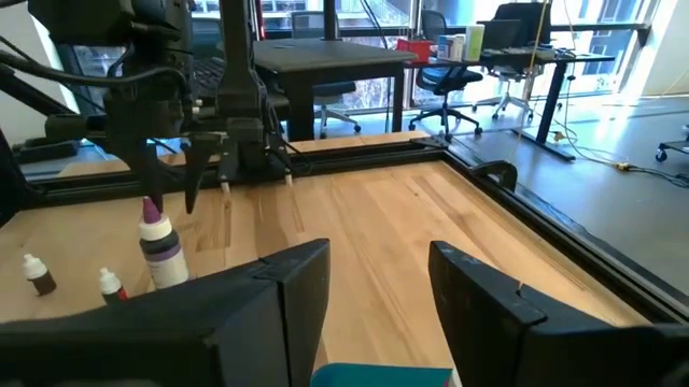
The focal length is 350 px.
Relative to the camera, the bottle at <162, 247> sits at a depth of 33.8 cm.
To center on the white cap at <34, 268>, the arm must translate left.
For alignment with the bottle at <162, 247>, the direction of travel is left.
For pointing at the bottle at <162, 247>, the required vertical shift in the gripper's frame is down.
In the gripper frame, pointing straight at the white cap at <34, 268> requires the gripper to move down.
